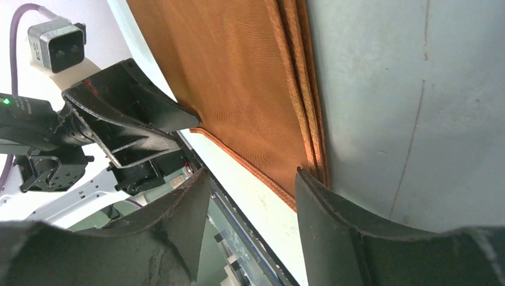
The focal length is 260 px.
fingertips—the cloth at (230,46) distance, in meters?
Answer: Looks like 0.076 m.
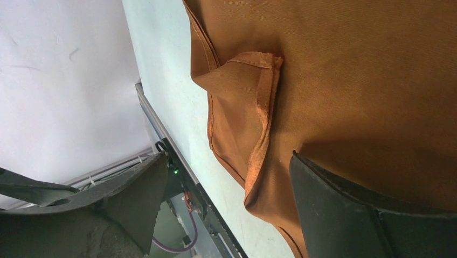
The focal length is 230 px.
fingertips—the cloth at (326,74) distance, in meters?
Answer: Looks like 0.074 m.
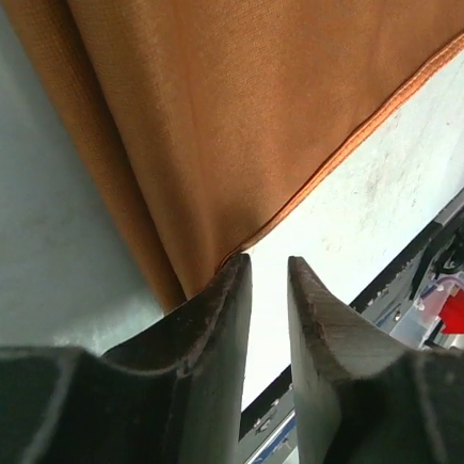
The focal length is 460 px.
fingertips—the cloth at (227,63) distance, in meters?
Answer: Looks like 0.070 m.
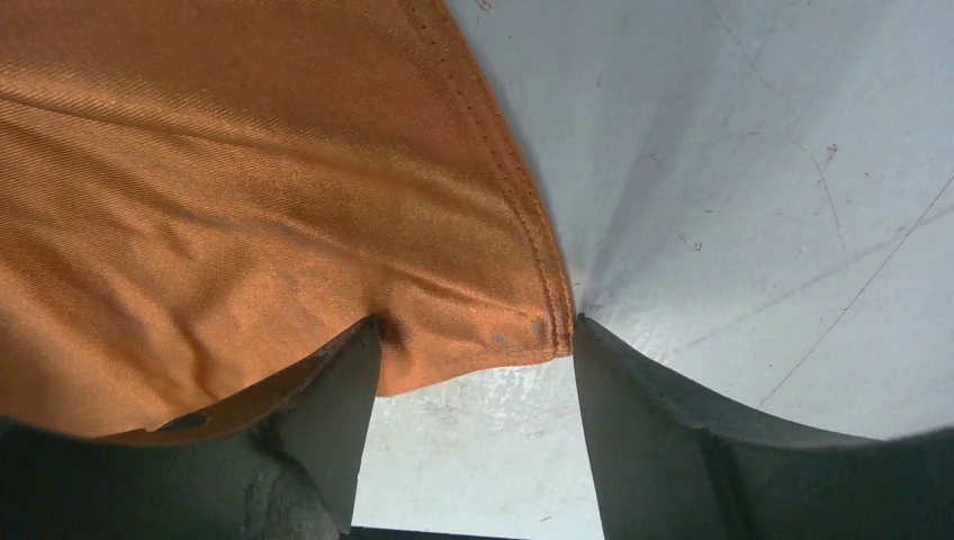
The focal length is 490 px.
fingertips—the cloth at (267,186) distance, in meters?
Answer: Looks like 0.070 m.
